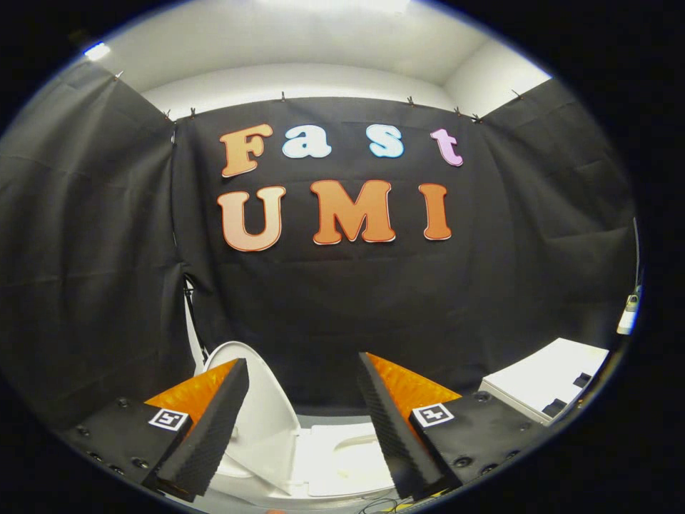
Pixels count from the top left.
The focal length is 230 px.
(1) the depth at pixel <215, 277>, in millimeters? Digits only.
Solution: 1002
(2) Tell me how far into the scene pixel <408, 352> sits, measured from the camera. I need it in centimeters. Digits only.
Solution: 102.0
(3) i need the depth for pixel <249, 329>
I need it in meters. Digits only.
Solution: 1.005
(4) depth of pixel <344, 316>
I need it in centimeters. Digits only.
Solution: 99.4
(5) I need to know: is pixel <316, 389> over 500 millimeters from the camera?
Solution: yes
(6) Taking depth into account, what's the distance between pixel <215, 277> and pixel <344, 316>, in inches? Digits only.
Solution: 25.5
